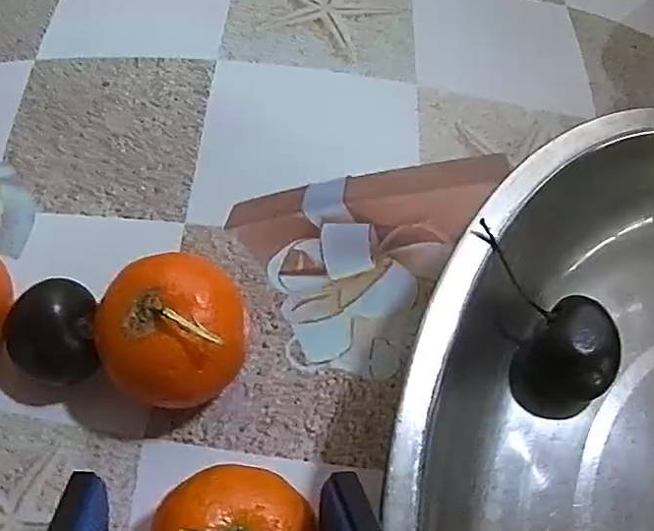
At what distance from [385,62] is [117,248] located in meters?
0.111

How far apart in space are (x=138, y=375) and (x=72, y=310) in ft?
0.088

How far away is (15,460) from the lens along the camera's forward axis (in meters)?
0.140

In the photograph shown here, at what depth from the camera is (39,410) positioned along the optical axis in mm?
147

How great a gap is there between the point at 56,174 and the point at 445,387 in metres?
0.134

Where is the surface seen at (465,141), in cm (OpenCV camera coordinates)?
(4.6, -4.1, 19.2)

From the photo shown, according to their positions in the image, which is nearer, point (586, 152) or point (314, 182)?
point (586, 152)

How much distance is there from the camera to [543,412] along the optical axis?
15.6cm

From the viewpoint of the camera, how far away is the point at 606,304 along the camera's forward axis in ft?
0.561

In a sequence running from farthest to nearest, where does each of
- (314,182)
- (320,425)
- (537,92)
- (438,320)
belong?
(537,92) → (314,182) → (320,425) → (438,320)

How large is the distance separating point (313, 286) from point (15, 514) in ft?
0.337

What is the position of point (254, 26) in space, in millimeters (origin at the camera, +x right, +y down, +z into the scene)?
(-23, -87, 205)

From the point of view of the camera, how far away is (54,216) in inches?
6.74

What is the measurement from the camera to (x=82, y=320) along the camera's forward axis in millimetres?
140

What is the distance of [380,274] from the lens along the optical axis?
17.0 centimetres

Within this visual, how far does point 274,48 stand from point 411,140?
0.189 ft

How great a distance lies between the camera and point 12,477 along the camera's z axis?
0.138 meters

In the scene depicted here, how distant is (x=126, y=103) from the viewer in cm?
18.8

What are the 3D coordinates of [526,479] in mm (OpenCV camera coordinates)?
(55, 55, 149)

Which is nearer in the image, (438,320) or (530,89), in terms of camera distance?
(438,320)

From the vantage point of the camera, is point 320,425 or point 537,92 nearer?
point 320,425

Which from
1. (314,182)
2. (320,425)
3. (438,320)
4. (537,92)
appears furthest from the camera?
(537,92)

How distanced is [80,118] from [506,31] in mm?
161
